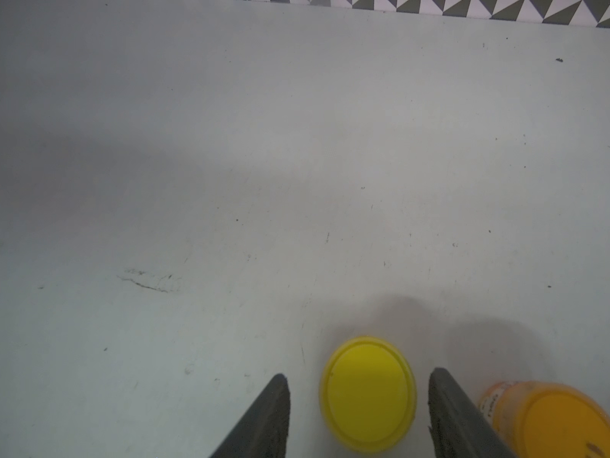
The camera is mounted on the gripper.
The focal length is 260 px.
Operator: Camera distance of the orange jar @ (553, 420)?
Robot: 7.3 cm
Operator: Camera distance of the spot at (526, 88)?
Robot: 20.0 cm
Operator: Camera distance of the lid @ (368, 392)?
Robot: 8.9 cm
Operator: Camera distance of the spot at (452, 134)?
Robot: 18.3 cm
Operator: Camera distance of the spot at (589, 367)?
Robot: 10.1 cm
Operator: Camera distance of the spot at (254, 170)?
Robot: 19.1 cm
